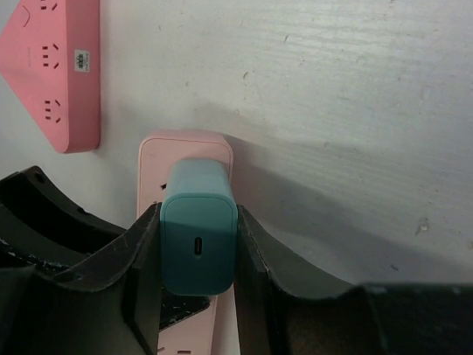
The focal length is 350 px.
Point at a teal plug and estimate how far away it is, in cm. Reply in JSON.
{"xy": [199, 210], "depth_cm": 12.1}
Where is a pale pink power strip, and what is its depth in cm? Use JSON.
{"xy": [186, 342], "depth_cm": 19.5}
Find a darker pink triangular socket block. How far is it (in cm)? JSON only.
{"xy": [46, 55], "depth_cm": 26.6}
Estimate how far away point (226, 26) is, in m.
0.177
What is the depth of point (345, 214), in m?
0.144
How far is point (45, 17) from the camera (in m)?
0.258
